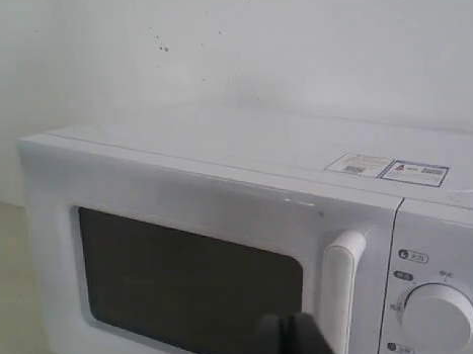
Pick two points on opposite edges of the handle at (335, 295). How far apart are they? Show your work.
True size ≈ 2.2 cm
Edge pixels: (320, 293), (352, 298)
Size in the image = √((352 − 320)² + (298 − 293)²) = 32 px
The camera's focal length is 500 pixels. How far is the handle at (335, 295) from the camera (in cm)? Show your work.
Distance from the camera = focal length × true size / size in the image = 500 × 2.2 / 32 = 34.4 cm
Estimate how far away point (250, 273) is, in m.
0.39
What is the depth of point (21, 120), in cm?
87.7
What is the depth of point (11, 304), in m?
0.67
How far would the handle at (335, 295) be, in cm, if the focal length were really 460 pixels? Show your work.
Distance from the camera = focal length × true size / size in the image = 460 × 2.2 / 32 = 31.6 cm
